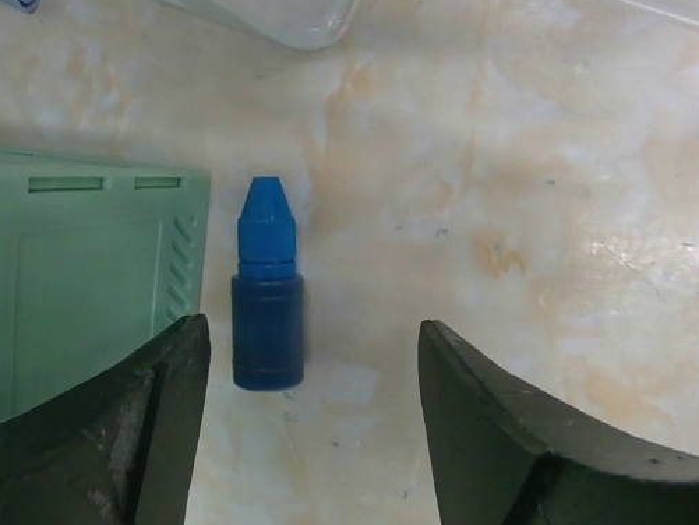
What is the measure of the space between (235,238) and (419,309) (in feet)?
0.192

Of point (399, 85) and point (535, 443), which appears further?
point (399, 85)

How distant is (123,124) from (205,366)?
0.087m

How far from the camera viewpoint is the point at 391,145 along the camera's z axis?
0.167 meters

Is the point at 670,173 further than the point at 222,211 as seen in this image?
No

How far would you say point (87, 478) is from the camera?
0.228 ft

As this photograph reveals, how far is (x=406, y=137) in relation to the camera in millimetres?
166

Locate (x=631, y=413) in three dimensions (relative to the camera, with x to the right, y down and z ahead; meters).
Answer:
(0.074, 0.040, 0.163)

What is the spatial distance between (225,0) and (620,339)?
0.417ft

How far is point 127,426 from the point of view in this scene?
85 mm

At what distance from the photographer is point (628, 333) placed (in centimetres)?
16.1

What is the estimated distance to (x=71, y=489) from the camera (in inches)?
2.56

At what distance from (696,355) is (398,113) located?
99 millimetres

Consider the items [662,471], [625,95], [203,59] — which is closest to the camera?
[662,471]

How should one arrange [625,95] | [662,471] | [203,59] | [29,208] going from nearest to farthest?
[662,471] → [29,208] → [625,95] → [203,59]

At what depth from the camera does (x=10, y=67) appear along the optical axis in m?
0.191

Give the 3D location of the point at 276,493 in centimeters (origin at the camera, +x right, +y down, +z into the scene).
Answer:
(-2.3, 7.3, 19.0)

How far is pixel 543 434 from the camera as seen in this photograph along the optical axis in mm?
81

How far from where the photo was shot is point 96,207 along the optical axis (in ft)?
0.420

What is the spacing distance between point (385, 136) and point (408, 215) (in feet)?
0.075

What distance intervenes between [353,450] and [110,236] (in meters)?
0.096

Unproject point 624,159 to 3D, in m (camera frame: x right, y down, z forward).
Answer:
(0.069, -0.026, 0.155)

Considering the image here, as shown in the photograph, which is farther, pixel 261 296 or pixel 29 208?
pixel 261 296
